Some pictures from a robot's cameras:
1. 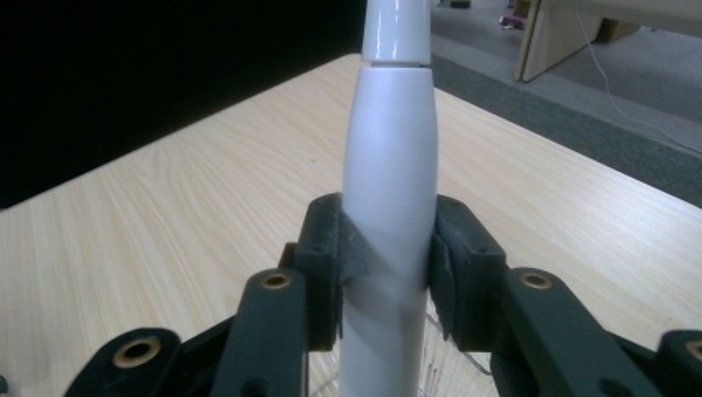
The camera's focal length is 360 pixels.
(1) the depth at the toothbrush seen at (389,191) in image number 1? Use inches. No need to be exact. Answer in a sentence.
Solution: Seen from the camera, the toothbrush seen at (389,191) in image number 1 lies at a depth of 3 inches.
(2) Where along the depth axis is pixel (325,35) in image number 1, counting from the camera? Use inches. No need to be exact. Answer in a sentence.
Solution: The depth at pixel (325,35) in image number 1 is 24 inches.
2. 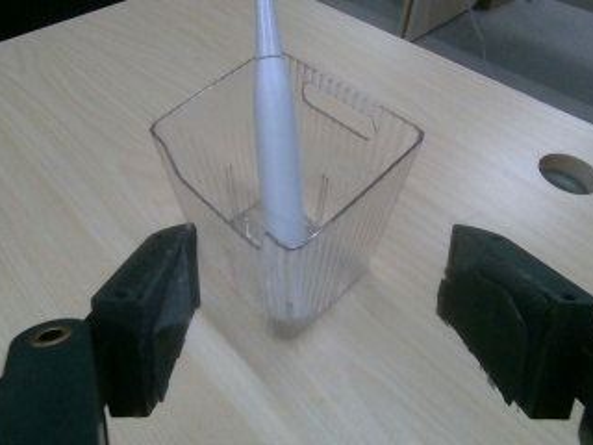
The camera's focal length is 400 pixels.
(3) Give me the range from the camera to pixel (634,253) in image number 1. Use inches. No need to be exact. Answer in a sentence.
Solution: The camera is separated from pixel (634,253) in image number 1 by 11 inches.
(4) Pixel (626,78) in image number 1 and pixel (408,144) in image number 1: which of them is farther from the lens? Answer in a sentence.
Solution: Between pixel (626,78) in image number 1 and pixel (408,144) in image number 1, the greater distance from the camera belongs to pixel (626,78) in image number 1.
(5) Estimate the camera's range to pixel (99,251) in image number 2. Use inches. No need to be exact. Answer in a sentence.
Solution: From the lens, pixel (99,251) in image number 2 is about 11 inches away.
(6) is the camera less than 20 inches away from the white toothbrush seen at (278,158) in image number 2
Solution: Yep
